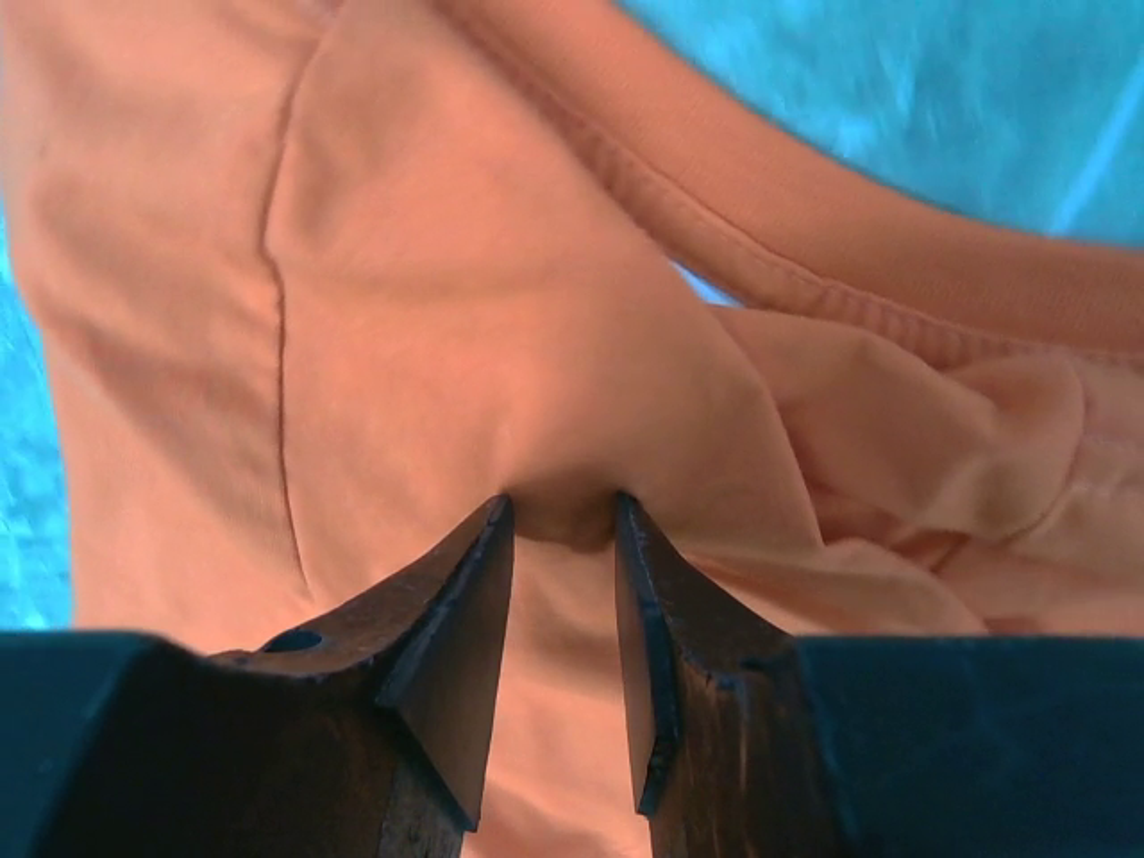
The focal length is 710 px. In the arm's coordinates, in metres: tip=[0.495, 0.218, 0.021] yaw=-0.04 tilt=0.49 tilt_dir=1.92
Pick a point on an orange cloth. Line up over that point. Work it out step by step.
Orange cloth: at (351, 285)
Going straight down, the gripper lands at: (561, 512)
Error right in the picture: about -0.042 m
Error up in the picture: about 0.047 m
Picture right, in the arm's axes = (cos(yaw), sin(yaw)) = (cos(-0.04), sin(-0.04)) = (0.999, -0.040)
Picture up, in the arm's axes = (-sin(yaw), cos(yaw)) = (0.040, 0.999)
Move = error right * picture right + error up * picture up = -0.042 * (0.999, -0.040) + 0.047 * (0.040, 0.999) = (-0.040, 0.049) m
Goal = tip + move = (0.495, 0.218) + (-0.040, 0.049) = (0.455, 0.267) m
Length of the move = sqrt((-0.040)^2 + 0.049^2) = 0.063 m
Lined up before the move (within 0.02 m)? 0.063 >= 0.02, so no
